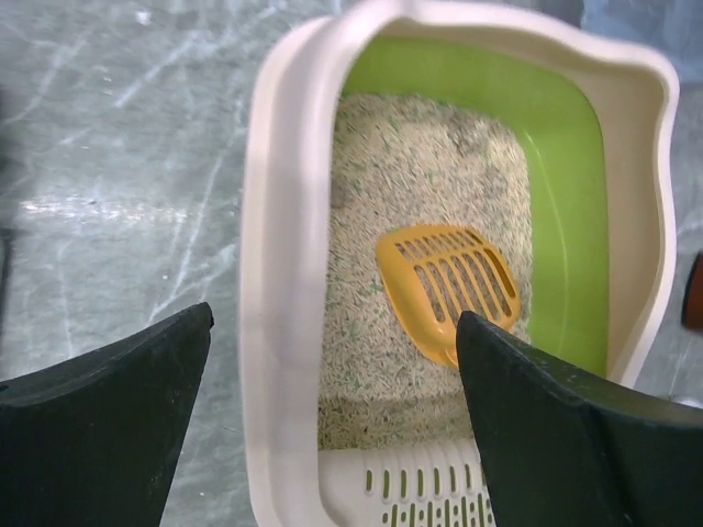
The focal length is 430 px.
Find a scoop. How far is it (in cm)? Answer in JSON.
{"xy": [443, 271], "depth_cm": 31.5}
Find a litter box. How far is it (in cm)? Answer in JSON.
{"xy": [587, 101], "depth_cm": 32.5}
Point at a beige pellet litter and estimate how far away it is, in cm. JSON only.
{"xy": [415, 159], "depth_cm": 35.3}
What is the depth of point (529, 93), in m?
0.337
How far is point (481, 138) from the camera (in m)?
0.374
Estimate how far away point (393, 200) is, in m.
0.345
